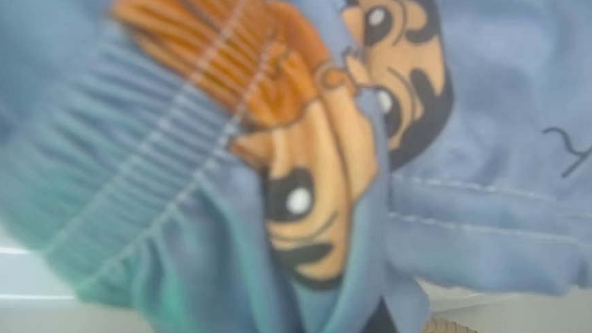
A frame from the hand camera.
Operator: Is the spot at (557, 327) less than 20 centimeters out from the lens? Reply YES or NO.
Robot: NO.
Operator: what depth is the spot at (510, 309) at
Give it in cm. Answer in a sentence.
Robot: Relative to the camera, the spot at (510, 309) sits at a depth of 37.7 centimeters.
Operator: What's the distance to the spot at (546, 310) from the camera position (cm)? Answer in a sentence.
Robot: From the lens, the spot at (546, 310) is about 38.2 centimeters away.
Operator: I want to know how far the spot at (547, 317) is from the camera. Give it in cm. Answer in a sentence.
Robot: In this image, the depth of the spot at (547, 317) is roughly 37.7 centimeters.
